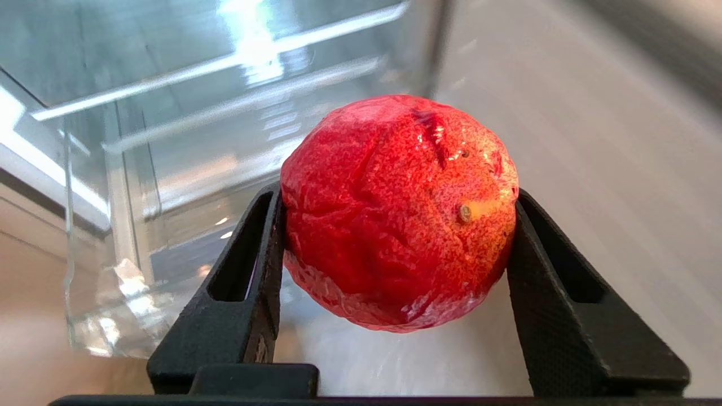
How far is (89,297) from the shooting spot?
0.364 meters

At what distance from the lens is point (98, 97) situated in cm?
41.3

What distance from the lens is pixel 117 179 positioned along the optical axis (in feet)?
1.680

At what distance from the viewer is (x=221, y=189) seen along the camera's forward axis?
22.67 inches

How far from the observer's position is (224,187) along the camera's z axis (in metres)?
0.578

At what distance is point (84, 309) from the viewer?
1.151ft

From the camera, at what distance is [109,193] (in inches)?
19.91

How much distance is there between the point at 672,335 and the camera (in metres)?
0.315

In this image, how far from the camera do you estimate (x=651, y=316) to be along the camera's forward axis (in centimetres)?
32.7
